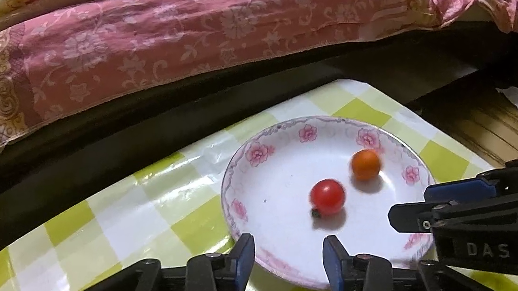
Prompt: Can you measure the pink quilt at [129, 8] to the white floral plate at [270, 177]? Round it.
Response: 9 inches.

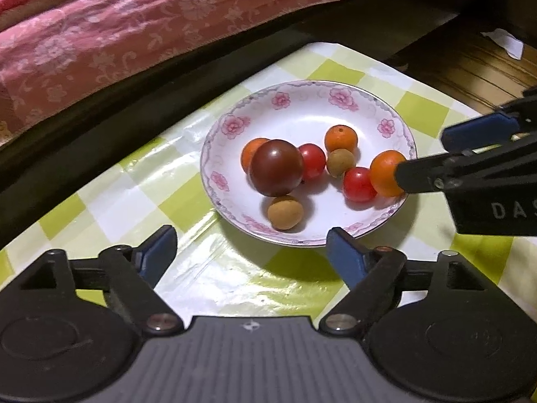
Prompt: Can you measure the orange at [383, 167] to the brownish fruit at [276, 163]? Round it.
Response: 3 inches.

